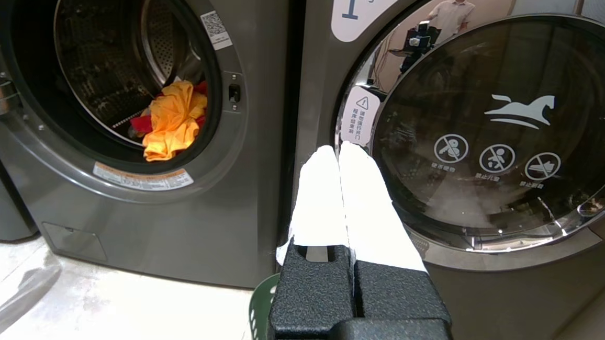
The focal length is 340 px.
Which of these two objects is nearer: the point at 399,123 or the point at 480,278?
the point at 399,123

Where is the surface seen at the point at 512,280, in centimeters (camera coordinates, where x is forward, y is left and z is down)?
(77.1, -47.7, 25.1)

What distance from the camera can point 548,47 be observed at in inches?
18.85

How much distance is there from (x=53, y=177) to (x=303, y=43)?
2.314ft

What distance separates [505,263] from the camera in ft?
2.40

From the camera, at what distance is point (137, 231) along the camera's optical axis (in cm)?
91.7

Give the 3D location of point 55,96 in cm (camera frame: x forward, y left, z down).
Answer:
(80.6, 58.0, -17.2)

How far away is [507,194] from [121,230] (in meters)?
0.93

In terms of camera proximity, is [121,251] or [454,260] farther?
[121,251]

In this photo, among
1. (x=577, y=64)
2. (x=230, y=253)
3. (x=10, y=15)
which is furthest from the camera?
(x=230, y=253)

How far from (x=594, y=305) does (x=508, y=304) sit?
19.5 centimetres

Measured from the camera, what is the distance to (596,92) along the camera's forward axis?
51.4 cm

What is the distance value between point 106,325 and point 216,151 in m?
0.62

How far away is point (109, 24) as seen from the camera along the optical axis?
868mm

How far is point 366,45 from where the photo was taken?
51.5cm

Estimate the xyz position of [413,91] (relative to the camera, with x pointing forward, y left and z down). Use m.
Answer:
(0.541, -0.175, -0.126)

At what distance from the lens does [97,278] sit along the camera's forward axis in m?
1.06

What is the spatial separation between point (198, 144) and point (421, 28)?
0.51m

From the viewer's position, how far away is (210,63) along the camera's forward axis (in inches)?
26.21

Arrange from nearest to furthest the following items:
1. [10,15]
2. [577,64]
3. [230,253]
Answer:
[577,64] → [10,15] → [230,253]

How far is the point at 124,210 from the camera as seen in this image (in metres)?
0.87

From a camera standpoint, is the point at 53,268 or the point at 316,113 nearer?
the point at 316,113

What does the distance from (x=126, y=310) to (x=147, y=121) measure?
1.792ft
